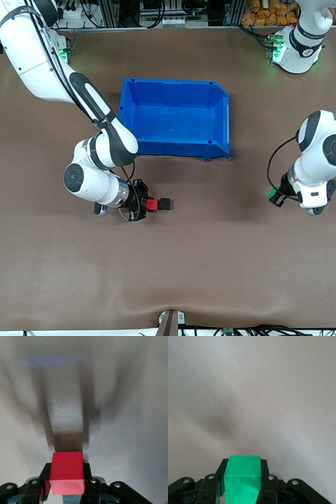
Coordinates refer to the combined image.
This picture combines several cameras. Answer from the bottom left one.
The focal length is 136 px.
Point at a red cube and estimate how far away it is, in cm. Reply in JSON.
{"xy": [67, 472], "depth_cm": 14.2}
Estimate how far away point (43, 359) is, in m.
0.115
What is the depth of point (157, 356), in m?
0.118
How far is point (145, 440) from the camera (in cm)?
17.3
